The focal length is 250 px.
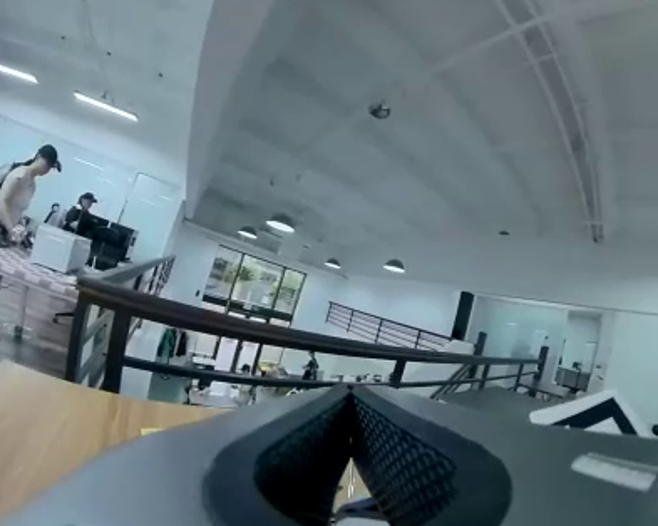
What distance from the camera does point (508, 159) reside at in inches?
111.63

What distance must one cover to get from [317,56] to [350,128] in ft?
4.001

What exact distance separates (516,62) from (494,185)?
2.228m

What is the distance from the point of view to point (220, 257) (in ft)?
21.412

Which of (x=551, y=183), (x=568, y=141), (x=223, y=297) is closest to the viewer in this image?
(x=568, y=141)

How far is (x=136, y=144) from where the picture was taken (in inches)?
166.62

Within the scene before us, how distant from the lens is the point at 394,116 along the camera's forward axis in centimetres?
291.7

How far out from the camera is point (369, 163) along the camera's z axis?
4.165 meters

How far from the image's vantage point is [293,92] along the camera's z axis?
3021 mm

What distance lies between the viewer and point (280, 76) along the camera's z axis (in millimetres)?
2768

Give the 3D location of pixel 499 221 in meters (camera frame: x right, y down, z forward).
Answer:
(3.496, -0.857, 4.514)

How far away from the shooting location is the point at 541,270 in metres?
4.090

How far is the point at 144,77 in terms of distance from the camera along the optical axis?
3090 mm

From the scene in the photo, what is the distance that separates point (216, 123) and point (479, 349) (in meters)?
5.734

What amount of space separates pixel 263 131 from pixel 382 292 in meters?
5.225

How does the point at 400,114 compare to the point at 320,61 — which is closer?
the point at 320,61

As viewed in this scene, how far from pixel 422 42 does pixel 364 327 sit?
6456 mm

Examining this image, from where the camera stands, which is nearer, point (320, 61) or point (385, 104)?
point (385, 104)

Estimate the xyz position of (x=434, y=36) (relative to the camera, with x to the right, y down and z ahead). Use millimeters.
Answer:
(899, -2037, 1685)

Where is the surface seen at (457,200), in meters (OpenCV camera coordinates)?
(2.422, -1.200, 4.352)

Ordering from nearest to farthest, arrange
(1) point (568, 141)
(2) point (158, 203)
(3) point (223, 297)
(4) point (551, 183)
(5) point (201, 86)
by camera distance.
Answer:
(5) point (201, 86) < (1) point (568, 141) < (4) point (551, 183) < (2) point (158, 203) < (3) point (223, 297)

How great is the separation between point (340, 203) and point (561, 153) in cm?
472.3

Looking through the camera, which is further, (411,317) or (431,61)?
(411,317)
